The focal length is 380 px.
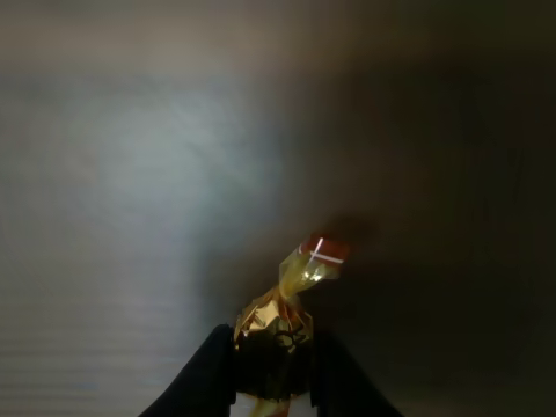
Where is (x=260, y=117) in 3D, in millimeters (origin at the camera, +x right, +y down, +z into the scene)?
(-5, -25, 103)

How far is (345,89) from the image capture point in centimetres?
10.1

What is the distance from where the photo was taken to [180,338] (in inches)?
4.59

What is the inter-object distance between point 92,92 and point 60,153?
0.020 meters

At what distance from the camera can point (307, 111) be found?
10.2cm

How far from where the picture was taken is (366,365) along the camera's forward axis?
0.380ft

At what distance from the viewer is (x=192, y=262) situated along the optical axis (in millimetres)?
112

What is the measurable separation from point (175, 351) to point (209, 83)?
0.264 feet

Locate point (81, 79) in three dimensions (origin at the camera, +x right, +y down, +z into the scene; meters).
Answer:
(-0.054, -0.035, 0.104)

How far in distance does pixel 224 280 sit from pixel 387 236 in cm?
4.9

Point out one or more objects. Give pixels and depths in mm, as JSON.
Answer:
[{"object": "gold-wrapped candy", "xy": [285, 312], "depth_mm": 85}]

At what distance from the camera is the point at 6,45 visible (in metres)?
0.103

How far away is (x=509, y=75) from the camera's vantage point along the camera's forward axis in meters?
0.099

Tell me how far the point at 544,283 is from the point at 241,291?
0.088m

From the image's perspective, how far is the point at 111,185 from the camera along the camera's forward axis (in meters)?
0.110
